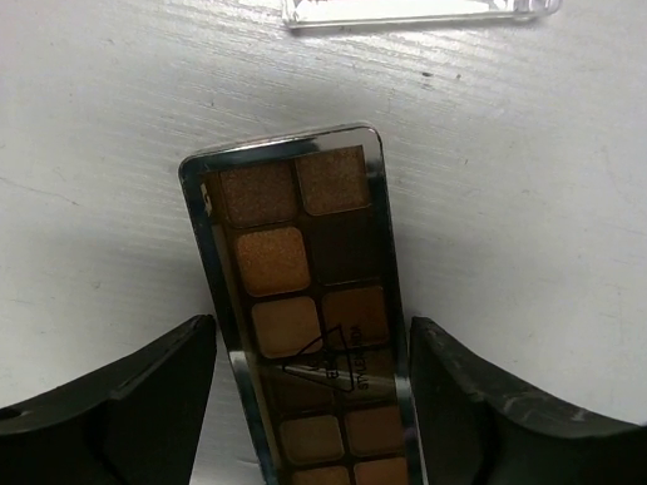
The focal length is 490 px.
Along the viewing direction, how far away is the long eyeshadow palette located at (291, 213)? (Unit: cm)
13.4 centimeters.
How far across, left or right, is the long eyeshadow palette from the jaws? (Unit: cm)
Left: 0.5 centimeters.
